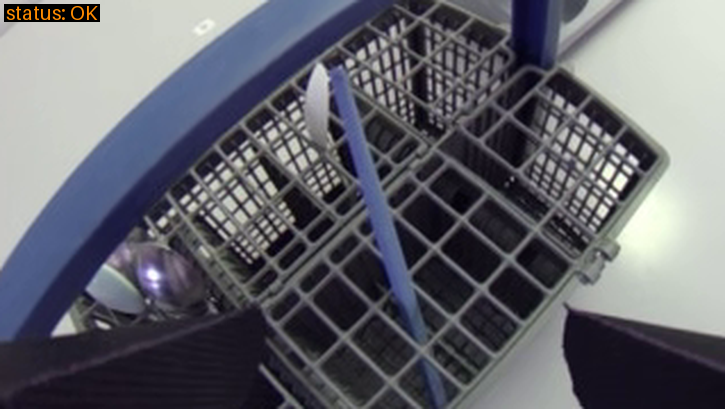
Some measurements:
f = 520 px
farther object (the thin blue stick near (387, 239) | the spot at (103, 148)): The thin blue stick near (387, 239).
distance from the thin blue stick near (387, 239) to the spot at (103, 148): 84mm.
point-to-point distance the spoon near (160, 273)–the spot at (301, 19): 107mm.
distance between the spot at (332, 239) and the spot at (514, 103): 92mm.
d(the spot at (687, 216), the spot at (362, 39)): 231mm.
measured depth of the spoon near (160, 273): 166mm.
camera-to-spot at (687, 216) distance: 283mm.
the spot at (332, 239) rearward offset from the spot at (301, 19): 83mm.
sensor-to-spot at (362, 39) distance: 226mm.
